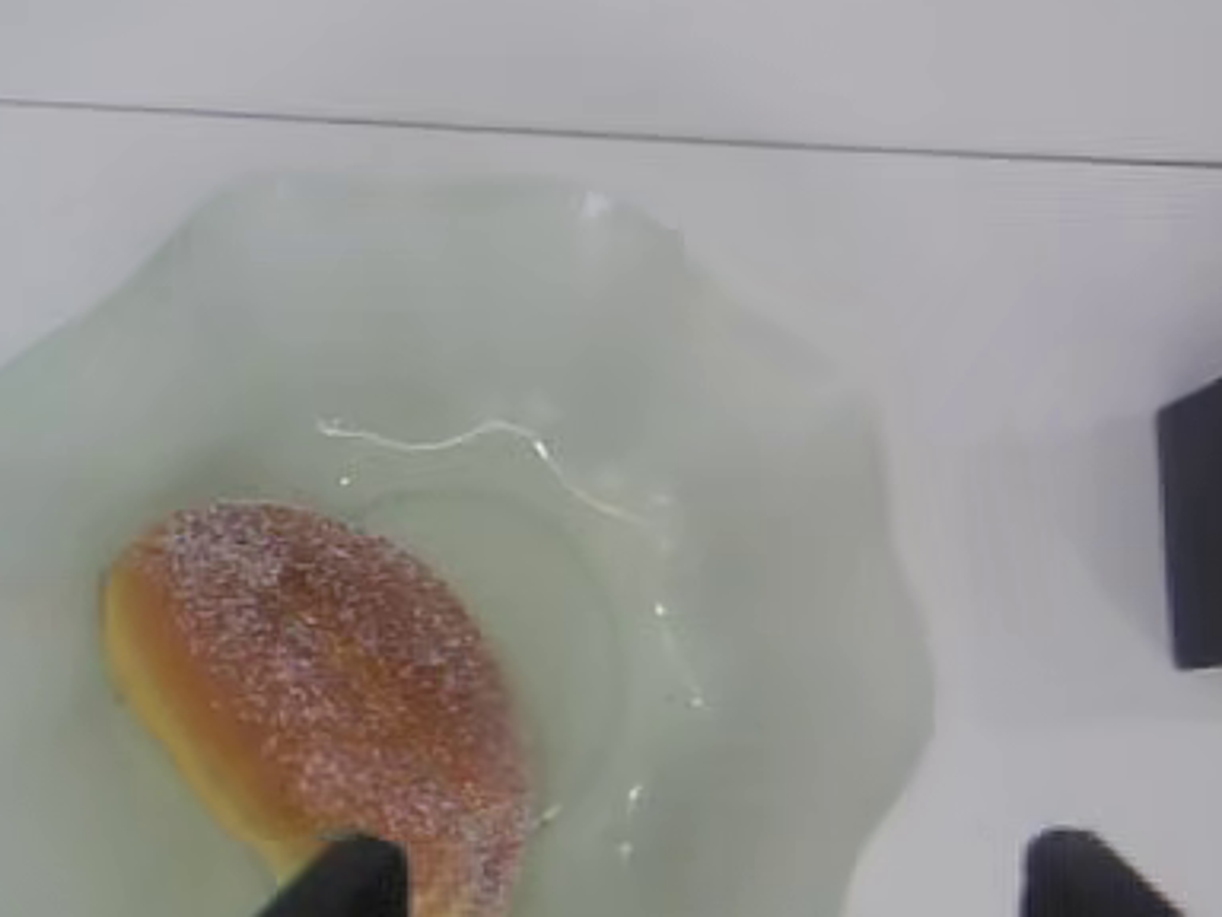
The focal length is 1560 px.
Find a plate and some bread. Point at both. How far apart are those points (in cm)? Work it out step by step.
Plate: at (749, 460), depth ≈ 37.1 cm
Bread: at (319, 698), depth ≈ 31.3 cm
Gap in the image plane ≈ 10.2 cm
Depth gap = 37.1 - 31.3 = 5.8 cm
Straight-line distance = √(gap in the image plane² + depth gap²) = √(10.2² + 5.8²) = 11.7 cm
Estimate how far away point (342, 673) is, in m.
0.32
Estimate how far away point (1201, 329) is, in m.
0.43
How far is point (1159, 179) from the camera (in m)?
0.44
